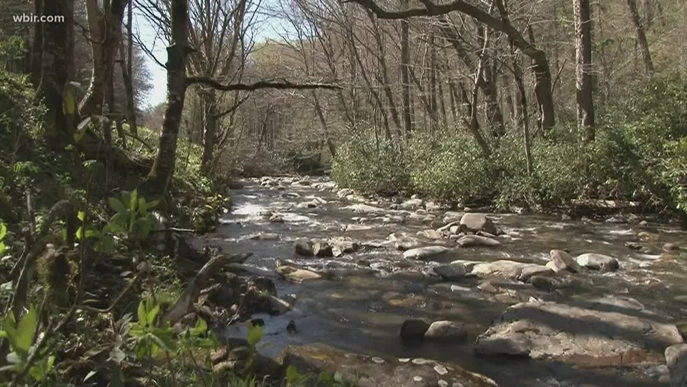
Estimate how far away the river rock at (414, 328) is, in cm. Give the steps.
Edges: (399, 328), (428, 328)
Real size ≈ 28.8 cm
Apparent size = 428 - 399 = 29 px
Focal length ≈ 490 px
Depth = focal length · real size / apparent size = 490 · 28.8 / 29 = 486.6 cm
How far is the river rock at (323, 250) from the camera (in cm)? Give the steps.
Edges: (312, 249), (332, 249)
Real size ≈ 35.1 cm
Apparent size = 332 - 312 = 20 px
Depth = focal length · real size / apparent size = 490 · 35.1 / 20 = 860.0 cm
